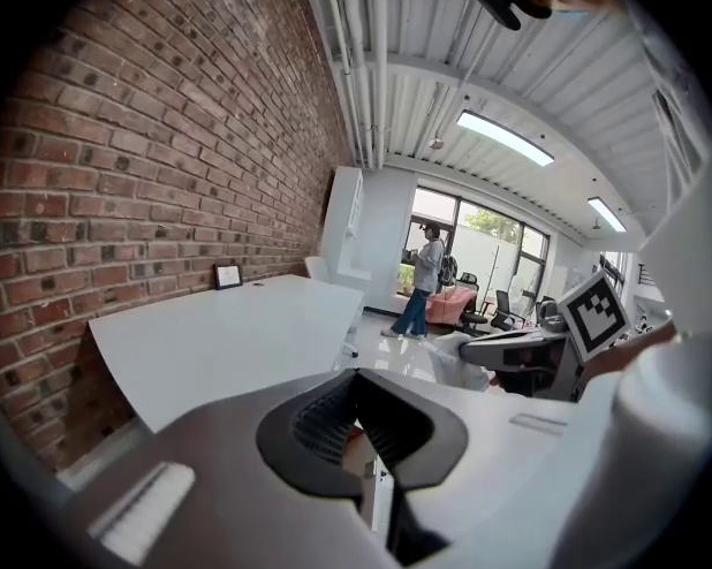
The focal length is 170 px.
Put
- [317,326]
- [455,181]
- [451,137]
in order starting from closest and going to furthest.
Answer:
1. [317,326]
2. [451,137]
3. [455,181]

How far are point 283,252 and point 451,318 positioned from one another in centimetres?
250.8

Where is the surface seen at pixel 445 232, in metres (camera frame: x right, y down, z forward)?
(1.743, -1.034, 3.148)

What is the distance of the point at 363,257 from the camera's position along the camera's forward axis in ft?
9.951

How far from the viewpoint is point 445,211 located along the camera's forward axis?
10.141 feet

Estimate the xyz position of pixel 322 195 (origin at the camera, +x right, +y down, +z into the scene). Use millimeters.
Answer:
(-344, -907, 1657)

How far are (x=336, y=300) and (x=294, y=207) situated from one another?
31.02 inches

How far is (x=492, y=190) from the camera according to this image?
2.620 meters

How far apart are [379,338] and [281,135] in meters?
2.286

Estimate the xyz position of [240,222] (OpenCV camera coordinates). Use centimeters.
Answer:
(-55.2, -29.7, 72.9)

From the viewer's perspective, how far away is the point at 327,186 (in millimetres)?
1724

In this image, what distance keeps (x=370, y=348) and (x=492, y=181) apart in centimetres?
366.9

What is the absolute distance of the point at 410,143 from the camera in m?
2.281

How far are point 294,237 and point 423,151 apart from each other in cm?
264.2

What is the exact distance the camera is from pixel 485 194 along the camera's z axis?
2.740m

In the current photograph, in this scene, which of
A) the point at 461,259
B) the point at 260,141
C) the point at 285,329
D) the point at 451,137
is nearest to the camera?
the point at 285,329

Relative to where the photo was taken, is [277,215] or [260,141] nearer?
[260,141]

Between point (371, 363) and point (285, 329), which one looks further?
point (371, 363)

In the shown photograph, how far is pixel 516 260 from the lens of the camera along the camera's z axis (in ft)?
10.111

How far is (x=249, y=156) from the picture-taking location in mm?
632

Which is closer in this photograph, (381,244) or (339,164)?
(339,164)

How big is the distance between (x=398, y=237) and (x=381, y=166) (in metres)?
1.236

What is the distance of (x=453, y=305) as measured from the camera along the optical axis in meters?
2.462
